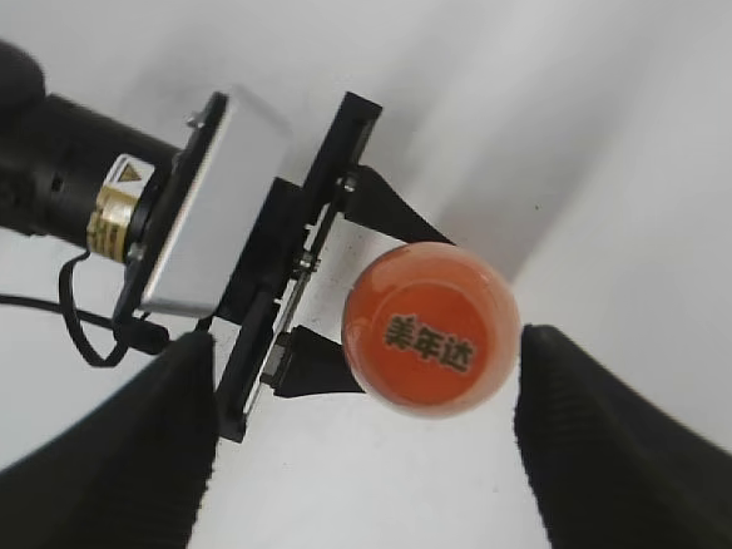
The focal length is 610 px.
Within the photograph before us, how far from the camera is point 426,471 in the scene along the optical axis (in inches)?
15.32

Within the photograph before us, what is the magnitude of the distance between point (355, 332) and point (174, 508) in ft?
0.302

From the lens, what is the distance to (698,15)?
371mm

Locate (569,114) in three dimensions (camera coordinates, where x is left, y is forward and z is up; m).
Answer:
(-0.127, 0.380, 0.100)

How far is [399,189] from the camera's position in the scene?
394 millimetres

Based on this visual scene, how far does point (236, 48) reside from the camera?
41.0 cm

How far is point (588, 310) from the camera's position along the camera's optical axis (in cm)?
37.7

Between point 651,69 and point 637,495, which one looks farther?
point 651,69

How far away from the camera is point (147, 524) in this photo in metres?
0.087

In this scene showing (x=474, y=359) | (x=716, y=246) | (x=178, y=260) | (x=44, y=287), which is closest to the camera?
(x=474, y=359)

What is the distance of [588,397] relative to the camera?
9.1cm

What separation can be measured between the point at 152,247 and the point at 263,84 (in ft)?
0.809

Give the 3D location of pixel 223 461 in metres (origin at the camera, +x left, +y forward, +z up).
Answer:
(0.092, 0.407, -0.121)

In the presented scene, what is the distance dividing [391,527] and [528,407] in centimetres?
31.0

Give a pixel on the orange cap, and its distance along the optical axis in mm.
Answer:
(431, 327), 153 mm

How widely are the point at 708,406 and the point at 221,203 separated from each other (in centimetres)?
31.9

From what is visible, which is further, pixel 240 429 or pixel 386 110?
pixel 386 110

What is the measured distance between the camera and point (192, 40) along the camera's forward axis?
41.4 cm
